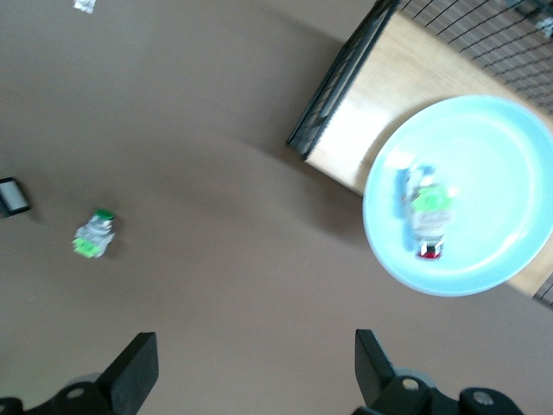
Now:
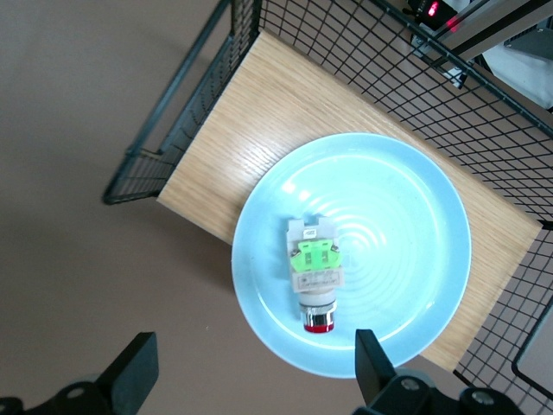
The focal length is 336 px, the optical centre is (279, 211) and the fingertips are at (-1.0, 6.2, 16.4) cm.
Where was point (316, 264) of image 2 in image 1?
[432, 206]
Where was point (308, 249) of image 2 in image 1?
[427, 194]
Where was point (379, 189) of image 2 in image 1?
[483, 143]
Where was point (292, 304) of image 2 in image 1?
[405, 239]
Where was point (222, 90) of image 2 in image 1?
[359, 66]
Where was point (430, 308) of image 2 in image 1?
[520, 242]
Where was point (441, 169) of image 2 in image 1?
[541, 125]
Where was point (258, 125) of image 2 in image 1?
[383, 93]
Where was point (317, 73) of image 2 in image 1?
[435, 42]
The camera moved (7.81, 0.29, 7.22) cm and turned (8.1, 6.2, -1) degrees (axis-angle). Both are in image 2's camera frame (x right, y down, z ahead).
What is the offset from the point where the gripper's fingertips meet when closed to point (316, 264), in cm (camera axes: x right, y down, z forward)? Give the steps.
In image 1: (432, 206)
Lens distortion: small
With the camera's turn undone = (432, 206) rotated by (-8.1, -6.2, 1) degrees = (391, 255)
Disparity in x = 391 − 316 = 75 px
Pixels from centre = 391 − 279 = 112 px
Depth = (focal length × move right − pixels from centre × move ahead) / disparity = (336 × 7.81 − 112 × 7.22) / 75 = (2624.16 − 808.64) / 75 = 1815.52 / 75 = 24.2 cm
Right of the camera = (x − centre x) × depth / focal length = (316 − 279) × 24.2 / 336 = 2.7 cm
Down from the camera = (y − centre y) × depth / focal length = (264 − 211) × 24.2 / 336 = 3.8 cm
Offset = (right, down, depth) − fingertips = (2.7, 3.8, 24.2) − (-1.0, 6.2, 16.4) = (3.7, -2.4, 7.8) cm
Would closing now pinch that exact spot? no
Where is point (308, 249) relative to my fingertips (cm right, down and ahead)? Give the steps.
In image 1: (427, 194)
Lens distortion: small
With the camera's turn undone = (427, 194) rotated by (-8.1, -6.2, 1) degrees = (386, 244)
Disparity in x = 386 − 308 = 78 px
Pixels from centre = 386 − 279 = 107 px
Depth = (focal length × move right − pixels from centre × move ahead) / disparity = (336 × 7.81 − 107 × 7.22) / 78 = (2624.16 − 772.54) / 78 = 1851.62 / 78 = 23.7 cm
Right of the camera = (x − centre x) × depth / focal length = (308 − 279) × 23.7 / 336 = 2.0 cm
Down from the camera = (y − centre y) × depth / focal length = (249 − 211) × 23.7 / 336 = 2.7 cm
Offset = (right, down, depth) − fingertips = (2.0, 2.7, 23.7) − (-1.0, 6.2, 16.4) = (3.0, -3.5, 7.3) cm
Would closing now pinch that exact spot? no
